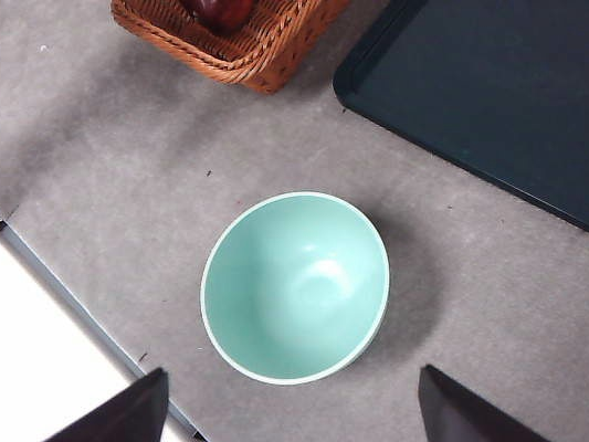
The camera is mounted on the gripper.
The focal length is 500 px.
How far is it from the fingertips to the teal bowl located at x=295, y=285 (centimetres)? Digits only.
22.8
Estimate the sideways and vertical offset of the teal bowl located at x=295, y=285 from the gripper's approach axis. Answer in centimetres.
0.2 to the right, 6.9 down
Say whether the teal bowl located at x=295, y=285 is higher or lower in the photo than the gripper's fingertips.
higher
